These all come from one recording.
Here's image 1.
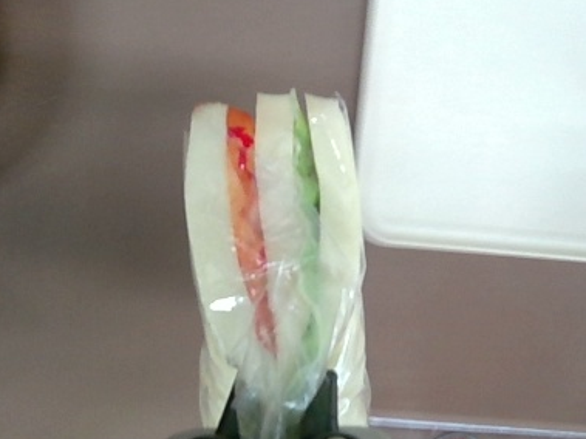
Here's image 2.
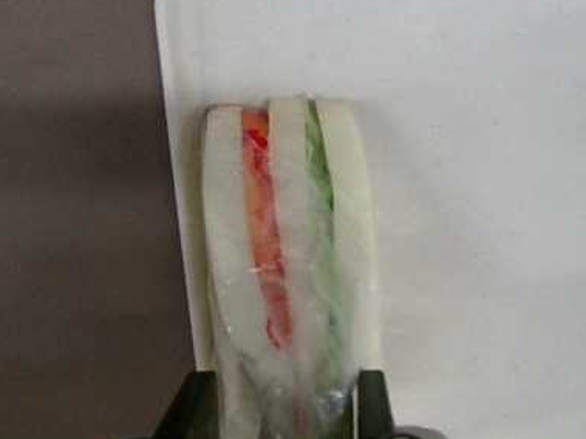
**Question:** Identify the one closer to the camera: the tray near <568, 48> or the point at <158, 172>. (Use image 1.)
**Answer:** the tray near <568, 48>

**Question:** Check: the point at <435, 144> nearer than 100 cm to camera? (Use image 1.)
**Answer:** yes

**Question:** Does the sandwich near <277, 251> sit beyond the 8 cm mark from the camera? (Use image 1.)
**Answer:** yes

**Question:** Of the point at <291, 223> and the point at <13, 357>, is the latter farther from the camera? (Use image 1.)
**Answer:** yes

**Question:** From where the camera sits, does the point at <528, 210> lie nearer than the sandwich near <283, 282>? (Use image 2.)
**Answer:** no

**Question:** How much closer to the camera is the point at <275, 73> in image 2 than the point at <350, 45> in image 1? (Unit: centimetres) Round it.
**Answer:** 23 cm

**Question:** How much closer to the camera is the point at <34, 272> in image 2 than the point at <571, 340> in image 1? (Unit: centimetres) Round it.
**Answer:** 27 cm

